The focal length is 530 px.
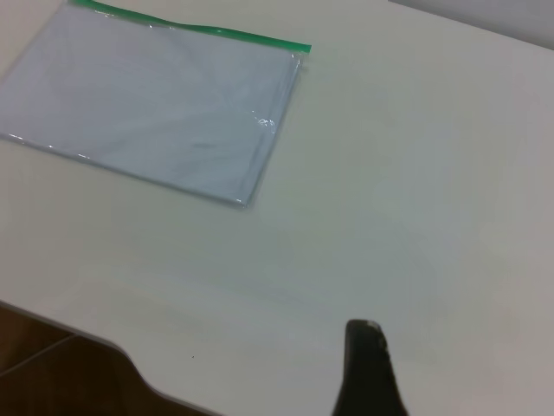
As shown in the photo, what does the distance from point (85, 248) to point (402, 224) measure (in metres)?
0.312

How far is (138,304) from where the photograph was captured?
18.75 inches

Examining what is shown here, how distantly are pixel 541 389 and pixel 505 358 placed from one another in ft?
0.124

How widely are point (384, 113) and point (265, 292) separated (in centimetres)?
26.2

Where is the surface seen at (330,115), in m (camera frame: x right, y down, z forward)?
(0.066, -0.111, 0.605)

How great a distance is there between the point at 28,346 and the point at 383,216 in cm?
105.1

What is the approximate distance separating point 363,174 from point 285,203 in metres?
0.093

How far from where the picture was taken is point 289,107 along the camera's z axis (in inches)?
23.89

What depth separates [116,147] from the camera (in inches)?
22.13

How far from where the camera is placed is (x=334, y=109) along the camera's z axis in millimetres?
610

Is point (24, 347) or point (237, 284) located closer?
point (237, 284)

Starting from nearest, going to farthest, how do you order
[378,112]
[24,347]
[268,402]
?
[268,402] < [378,112] < [24,347]

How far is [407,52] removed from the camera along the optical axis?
0.666 meters

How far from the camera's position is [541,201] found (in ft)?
1.839

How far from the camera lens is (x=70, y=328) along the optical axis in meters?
0.467

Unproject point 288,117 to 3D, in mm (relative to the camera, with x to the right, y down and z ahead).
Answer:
(19, -108, 599)

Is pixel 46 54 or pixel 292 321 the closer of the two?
pixel 292 321

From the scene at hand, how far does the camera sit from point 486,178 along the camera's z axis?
572 mm

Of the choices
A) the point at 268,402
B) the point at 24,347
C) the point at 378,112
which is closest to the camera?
the point at 268,402

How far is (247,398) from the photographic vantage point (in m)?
0.441

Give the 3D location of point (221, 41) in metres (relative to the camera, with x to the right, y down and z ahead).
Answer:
(-0.063, -0.212, 0.655)

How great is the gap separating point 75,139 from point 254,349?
0.295m
